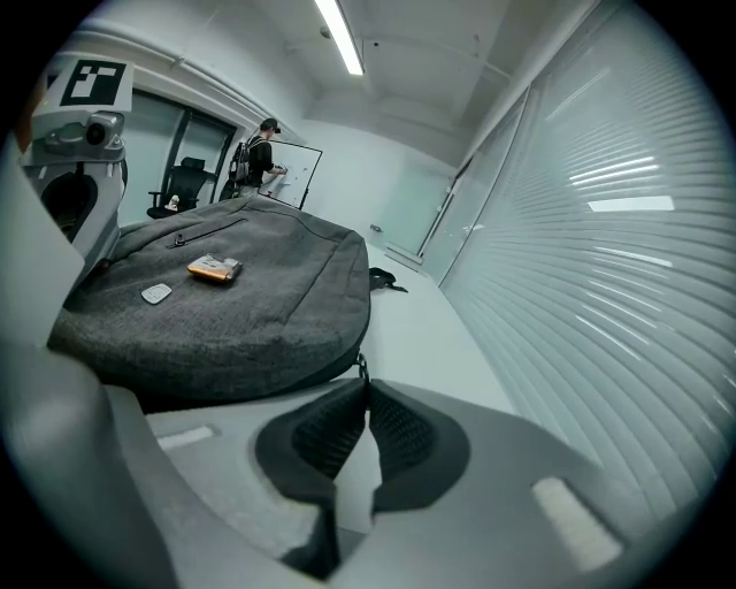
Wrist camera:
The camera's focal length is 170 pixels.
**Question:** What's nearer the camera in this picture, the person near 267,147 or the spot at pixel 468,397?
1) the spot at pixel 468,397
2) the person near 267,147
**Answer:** 1) the spot at pixel 468,397

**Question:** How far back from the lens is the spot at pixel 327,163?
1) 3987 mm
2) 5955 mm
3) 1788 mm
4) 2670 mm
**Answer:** 4) 2670 mm

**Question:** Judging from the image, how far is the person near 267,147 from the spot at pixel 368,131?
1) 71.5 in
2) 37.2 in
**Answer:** 1) 71.5 in

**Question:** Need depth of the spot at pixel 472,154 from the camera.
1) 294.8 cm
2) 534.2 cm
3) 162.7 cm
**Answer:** 3) 162.7 cm

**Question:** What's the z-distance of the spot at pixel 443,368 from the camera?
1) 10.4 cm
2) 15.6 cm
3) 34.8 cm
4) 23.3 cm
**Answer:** 4) 23.3 cm

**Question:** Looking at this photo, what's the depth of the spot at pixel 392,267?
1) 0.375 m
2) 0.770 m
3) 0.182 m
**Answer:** 2) 0.770 m

